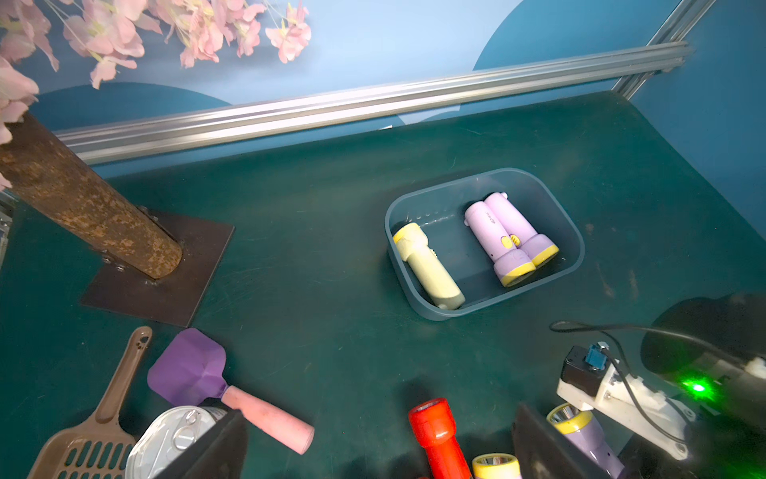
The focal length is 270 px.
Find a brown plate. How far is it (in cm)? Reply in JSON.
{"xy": [166, 289], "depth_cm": 34.0}
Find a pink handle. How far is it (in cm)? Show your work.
Position in the image: (265, 419)
Opposite edges: (225, 390), (310, 443)
Span in pixels = √((310 - 225)² + (443 - 390)²) = 100 px
Real span ≈ 10.2 cm
Depth = focal length × real span / span in pixels = 270 × 10.2 / 100 = 27.5 cm
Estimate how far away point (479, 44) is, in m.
0.449
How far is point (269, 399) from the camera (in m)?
0.301
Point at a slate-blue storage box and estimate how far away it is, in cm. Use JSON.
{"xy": [455, 187], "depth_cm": 37.6}
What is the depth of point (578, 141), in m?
0.518
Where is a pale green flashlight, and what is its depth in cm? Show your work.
Position in the image: (427, 265)
Opposite edges: (401, 227), (453, 309)
Span in pixels = √((453 - 401)² + (309 - 227)²) = 97 px
Real span ≈ 11.6 cm
Depth = focal length × real span / span in pixels = 270 × 11.6 / 97 = 32.3 cm
